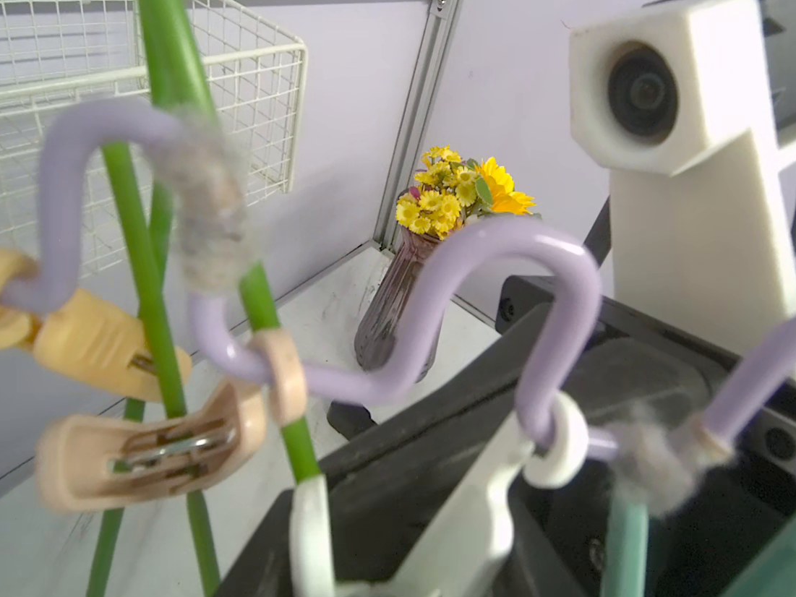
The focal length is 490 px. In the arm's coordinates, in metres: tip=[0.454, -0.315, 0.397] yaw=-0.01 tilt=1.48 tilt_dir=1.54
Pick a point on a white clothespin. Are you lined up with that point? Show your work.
White clothespin: at (472, 527)
Going straight down, the gripper lands at: (404, 517)
Gap right in the image ≈ 0.007 m
Gap up in the image ≈ -0.010 m
Image right, in the arm's axes = (cos(yaw), sin(yaw)) = (cos(-0.01), sin(-0.01)) = (1.000, -0.010)
Image up, in the arm's axes = (-sin(yaw), cos(yaw)) = (0.010, 1.000)
Move = gap right × image right + gap up × image up = 0.007 × (1.000, -0.010) + (-0.010) × (0.010, 1.000) = (0.007, -0.010) m
Goal = tip + move = (0.454, -0.315) + (0.007, -0.010) = (0.461, -0.325) m
Length of the move = √(0.007² + (-0.010)²) = 0.012 m
Lined up (within 0.02 m)? 0.012 < 0.02, so yes
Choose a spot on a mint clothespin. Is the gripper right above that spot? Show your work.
Mint clothespin: at (772, 579)
Going straight down, the gripper lands at: (404, 517)
Gap right in the image ≈ 0.068 m
Gap up in the image ≈ -0.008 m
Image right, in the arm's axes = (cos(yaw), sin(yaw)) = (cos(-0.01), sin(-0.01)) = (1.000, -0.010)
Image up, in the arm's axes = (-sin(yaw), cos(yaw)) = (0.010, 1.000)
Move = gap right × image right + gap up × image up = 0.068 × (1.000, -0.010) + (-0.008) × (0.010, 1.000) = (0.068, -0.009) m
Goal = tip + move = (0.454, -0.315) + (0.068, -0.009) = (0.522, -0.324) m
Length of the move = √(0.068² + (-0.009)²) = 0.069 m
Lined up (within 0.02 m)? 0.069 ≥ 0.02, so no
